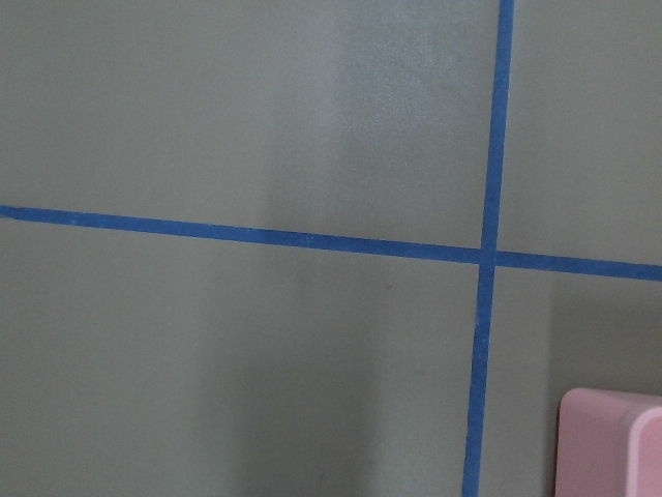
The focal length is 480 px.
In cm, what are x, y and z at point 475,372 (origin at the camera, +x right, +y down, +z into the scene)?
(9.1, 8.0, 30.4)

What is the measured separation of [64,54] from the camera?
0.354 metres

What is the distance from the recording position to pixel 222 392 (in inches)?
12.44

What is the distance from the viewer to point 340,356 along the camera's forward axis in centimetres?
31.2

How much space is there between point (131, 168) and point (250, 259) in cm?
10.9

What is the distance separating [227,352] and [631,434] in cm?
22.9

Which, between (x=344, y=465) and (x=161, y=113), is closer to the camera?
(x=344, y=465)

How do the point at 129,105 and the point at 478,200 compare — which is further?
the point at 129,105

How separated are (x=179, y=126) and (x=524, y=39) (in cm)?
24.6

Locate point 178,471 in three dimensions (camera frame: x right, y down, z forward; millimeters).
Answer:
(-101, 147, 312)

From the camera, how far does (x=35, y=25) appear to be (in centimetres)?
35.9

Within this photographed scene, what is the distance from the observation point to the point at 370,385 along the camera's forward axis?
309mm

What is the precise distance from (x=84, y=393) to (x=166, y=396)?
0.058 m

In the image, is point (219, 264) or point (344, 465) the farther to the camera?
point (219, 264)

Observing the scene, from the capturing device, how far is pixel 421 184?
32.0 centimetres

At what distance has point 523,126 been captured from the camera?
31.8 centimetres

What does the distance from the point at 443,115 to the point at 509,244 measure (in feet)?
0.319

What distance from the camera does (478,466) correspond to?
0.977 feet

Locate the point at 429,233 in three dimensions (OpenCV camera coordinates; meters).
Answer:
(0.064, -0.009, 0.316)

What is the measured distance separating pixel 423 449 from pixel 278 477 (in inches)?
3.71

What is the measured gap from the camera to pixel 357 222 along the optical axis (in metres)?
0.321
